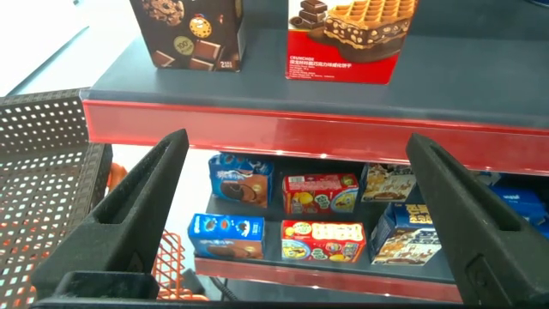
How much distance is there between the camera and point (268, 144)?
0.836 ft

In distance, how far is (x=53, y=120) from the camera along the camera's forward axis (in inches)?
15.87

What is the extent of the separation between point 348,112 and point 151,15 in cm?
18.7

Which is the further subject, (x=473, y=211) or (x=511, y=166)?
(x=511, y=166)

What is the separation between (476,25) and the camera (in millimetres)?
332

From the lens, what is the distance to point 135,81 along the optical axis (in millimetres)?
256

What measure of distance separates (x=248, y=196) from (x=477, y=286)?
55.0 cm

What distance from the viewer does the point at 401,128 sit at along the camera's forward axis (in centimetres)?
23.7

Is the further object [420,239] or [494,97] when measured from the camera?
[420,239]

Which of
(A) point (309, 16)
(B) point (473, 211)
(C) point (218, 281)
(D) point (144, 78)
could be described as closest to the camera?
(B) point (473, 211)

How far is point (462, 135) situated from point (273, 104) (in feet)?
0.535

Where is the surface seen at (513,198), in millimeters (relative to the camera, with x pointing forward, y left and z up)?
(486, -419, -72)

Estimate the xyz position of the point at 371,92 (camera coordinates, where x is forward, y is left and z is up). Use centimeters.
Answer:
(24.9, -8.6, 5.8)

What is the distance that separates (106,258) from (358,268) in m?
0.537

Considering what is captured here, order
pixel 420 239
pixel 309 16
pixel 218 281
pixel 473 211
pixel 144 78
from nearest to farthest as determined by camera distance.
pixel 473 211, pixel 309 16, pixel 144 78, pixel 420 239, pixel 218 281

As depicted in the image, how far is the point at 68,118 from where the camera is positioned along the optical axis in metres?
0.404

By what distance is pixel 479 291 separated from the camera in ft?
0.261

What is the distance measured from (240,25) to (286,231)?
1.185 ft

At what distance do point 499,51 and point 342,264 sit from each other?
41.2 cm

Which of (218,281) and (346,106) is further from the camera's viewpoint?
(218,281)

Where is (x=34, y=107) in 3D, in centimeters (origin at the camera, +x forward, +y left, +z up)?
(38.6, 33.4, 7.0)

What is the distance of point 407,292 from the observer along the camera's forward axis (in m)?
0.550

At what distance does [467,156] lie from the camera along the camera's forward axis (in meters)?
0.247
